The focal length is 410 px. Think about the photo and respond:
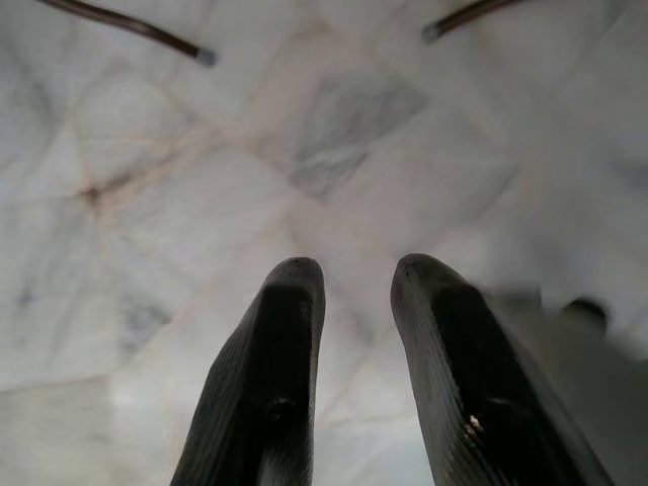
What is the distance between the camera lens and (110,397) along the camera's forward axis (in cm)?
74.2

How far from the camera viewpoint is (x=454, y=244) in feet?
2.12

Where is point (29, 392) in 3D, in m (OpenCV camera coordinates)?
(-0.582, 0.296, 0.791)

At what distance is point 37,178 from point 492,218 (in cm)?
86.0

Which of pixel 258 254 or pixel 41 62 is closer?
pixel 258 254

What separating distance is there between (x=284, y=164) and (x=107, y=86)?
0.42 meters

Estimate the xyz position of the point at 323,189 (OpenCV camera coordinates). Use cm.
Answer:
(-0.5, -8.7, 67.7)

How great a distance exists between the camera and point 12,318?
788mm

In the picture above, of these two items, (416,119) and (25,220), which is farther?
(25,220)

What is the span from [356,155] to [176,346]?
446 mm

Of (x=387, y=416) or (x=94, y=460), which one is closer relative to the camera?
(x=387, y=416)

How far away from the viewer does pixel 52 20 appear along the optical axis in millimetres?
815

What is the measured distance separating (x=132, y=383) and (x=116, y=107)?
526mm

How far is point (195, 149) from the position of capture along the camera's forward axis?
2.399 feet

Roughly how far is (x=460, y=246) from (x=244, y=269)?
35.4cm

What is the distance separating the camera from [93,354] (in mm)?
746

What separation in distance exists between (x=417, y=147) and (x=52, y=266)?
71.4 cm

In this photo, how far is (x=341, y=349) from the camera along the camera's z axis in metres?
0.66

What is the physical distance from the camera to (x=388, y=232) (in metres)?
0.66

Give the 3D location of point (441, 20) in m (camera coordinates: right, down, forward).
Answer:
(0.188, -0.361, 0.657)

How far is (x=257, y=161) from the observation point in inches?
27.41
